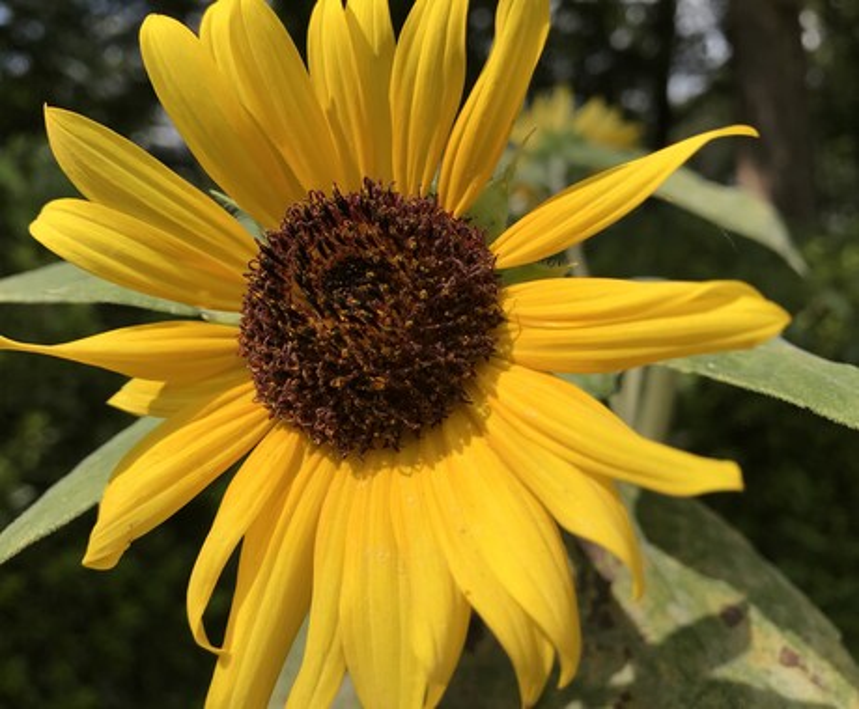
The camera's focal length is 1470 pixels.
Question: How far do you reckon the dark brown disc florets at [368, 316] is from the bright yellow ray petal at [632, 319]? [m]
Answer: 0.061 meters

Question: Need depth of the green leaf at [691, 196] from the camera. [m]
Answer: 0.400 meters

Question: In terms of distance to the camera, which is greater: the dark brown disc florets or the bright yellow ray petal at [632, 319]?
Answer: the dark brown disc florets

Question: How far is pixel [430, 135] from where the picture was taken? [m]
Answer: 0.283 meters

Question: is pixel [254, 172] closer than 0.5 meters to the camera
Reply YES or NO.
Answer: YES

